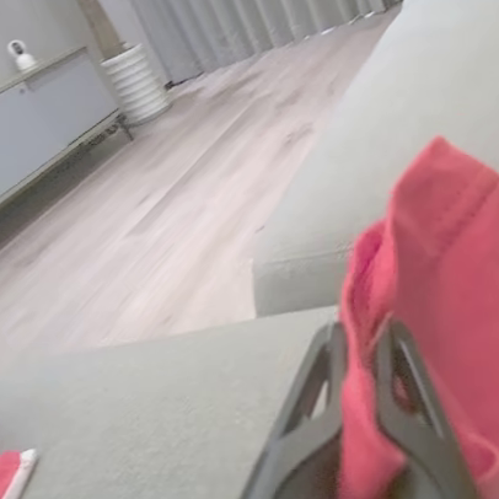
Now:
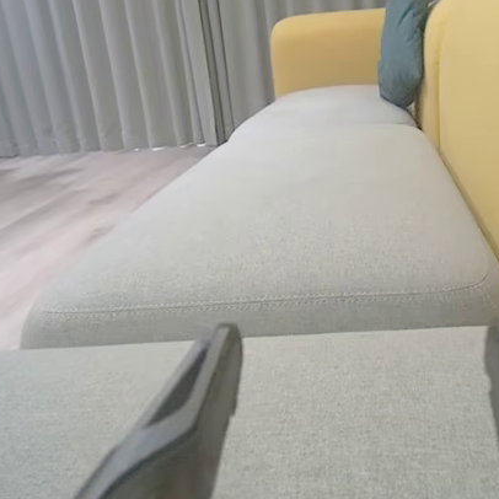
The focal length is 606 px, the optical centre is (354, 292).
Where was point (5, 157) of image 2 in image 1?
[192, 78]
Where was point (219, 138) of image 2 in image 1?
[386, 1]
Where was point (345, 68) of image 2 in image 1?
out of view
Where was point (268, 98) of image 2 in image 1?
out of view
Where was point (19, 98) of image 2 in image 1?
[189, 15]
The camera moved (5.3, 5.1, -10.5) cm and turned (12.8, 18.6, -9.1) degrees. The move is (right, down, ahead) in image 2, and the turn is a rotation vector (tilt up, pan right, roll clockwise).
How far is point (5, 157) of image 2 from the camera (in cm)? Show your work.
Same point in image 1: (192, 78)
Lens distortion: small
With the camera's turn undone = (192, 78) rotated by (-12.8, -18.6, 9.1) degrees = (1, 162)
Shift in y = 162 - 157 = 5 px, too small to triangulate
Depth by eye ≈ 385.1 cm
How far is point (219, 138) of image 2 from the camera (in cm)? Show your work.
Same point in image 1: (386, 1)
Lens distortion: small
With the camera's turn undone = (386, 1) rotated by (-12.8, -18.6, 9.1) degrees = (224, 142)
Shift in x = 224 - 219 = 5 px, too small to triangulate
Depth by eye ≈ 376.1 cm
